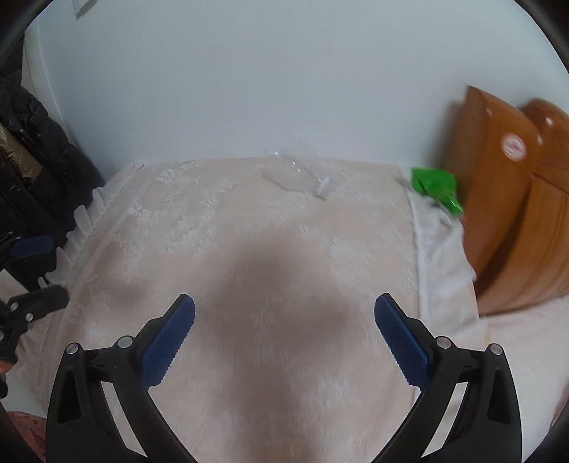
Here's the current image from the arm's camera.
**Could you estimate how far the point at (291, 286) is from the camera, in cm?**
23

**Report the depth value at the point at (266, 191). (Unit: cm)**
33

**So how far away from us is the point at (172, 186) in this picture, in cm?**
37

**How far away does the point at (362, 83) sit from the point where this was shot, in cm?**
25

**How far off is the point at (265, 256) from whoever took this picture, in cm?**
26

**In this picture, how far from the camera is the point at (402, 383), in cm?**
15

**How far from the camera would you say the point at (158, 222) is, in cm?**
31

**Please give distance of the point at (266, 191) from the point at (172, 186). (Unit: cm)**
19

